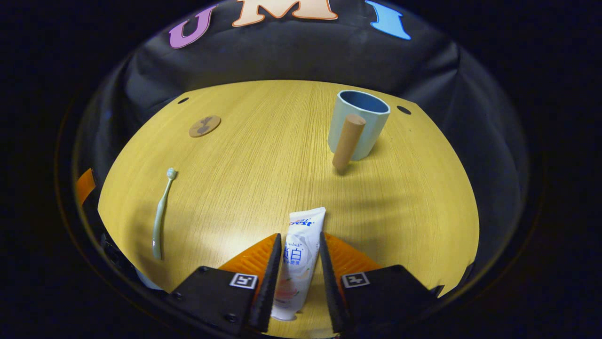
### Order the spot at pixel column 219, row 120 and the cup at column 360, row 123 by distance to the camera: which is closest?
The cup at column 360, row 123 is nearer the lens.

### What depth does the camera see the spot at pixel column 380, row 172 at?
21.7 cm, roughly.

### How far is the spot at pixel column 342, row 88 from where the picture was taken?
Approximately 43.5 cm.

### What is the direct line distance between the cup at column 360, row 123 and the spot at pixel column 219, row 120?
roughly 29.8 cm

